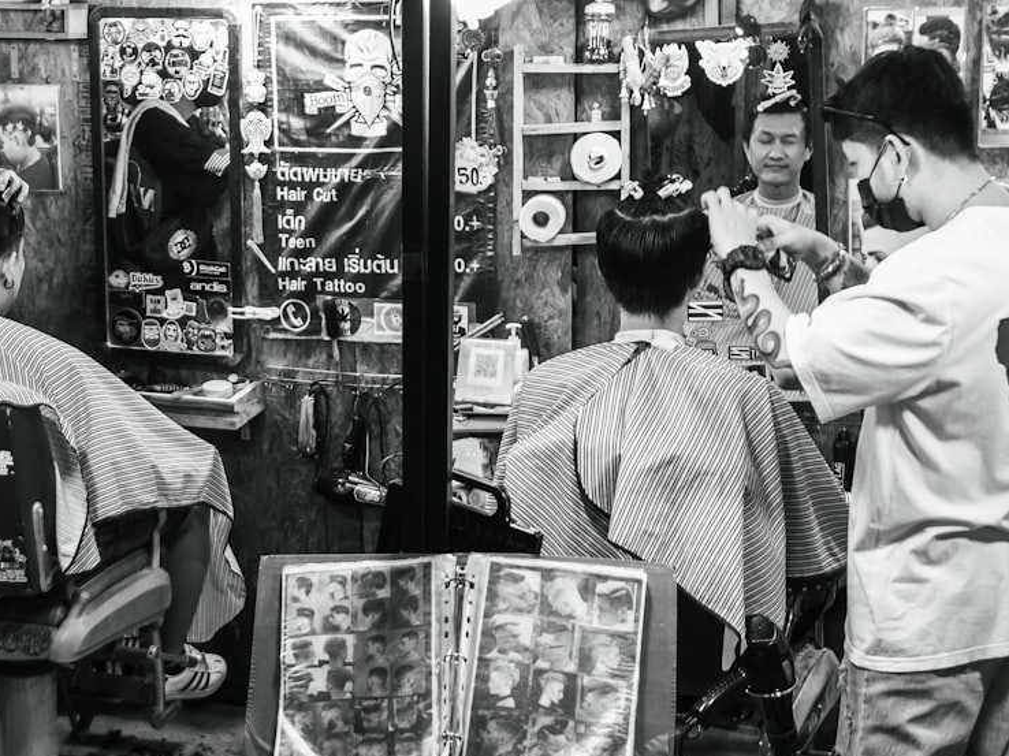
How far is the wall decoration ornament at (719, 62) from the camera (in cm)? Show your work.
Edges: (694, 43), (750, 43)
True size: about 14.3 cm
Size in pixels = 750 - 694 = 56 px
Focal length: about 1640 px
Distance = focal length * true size / size in pixels = 1640 * 14.3 / 56 = 418.8 cm
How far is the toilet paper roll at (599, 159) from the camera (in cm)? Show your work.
Edges: (596, 132), (596, 186)
True size: about 14.5 cm
Size in pixels = 186 - 132 = 54 px
Distance = focal length * true size / size in pixels = 1640 * 14.5 / 54 = 440.4 cm
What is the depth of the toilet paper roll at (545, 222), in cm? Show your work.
Edges: (543, 193), (543, 244)
True size: about 13.7 cm
Size in pixels = 244 - 193 = 51 px
Distance = focal length * true size / size in pixels = 1640 * 13.7 / 51 = 440.5 cm
